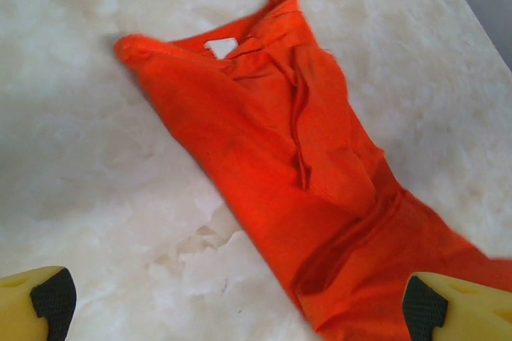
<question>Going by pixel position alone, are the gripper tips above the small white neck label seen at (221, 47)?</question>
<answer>No.</answer>
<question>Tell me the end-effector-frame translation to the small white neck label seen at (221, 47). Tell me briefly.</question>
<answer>0.6 in to the left, 1.4 in up and 9.8 in forward from the fingertips.</answer>
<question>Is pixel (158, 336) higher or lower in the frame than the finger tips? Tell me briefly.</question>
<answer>Pixel (158, 336) is lower in the frame.</answer>
